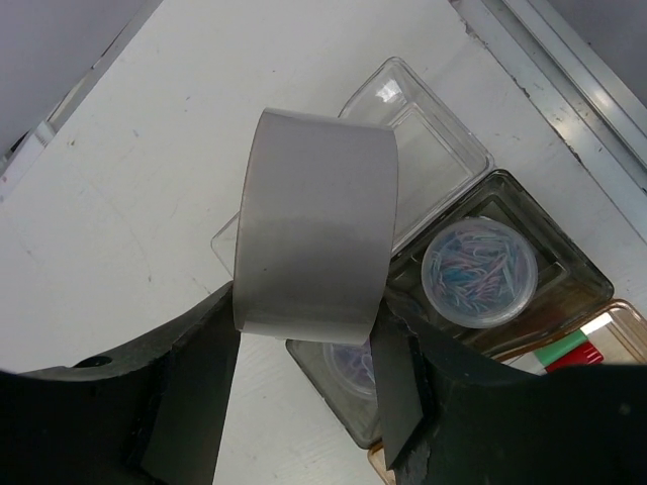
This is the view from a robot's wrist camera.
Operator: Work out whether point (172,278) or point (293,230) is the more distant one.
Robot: Point (172,278).
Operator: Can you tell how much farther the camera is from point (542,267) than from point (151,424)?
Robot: 17.4 cm more distance.
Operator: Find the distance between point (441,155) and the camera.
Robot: That's 26.4 cm.
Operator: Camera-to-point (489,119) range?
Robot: Depth: 25.2 cm.
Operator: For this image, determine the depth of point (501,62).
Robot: Roughly 25.6 cm.
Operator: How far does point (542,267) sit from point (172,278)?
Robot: Around 29.3 cm.
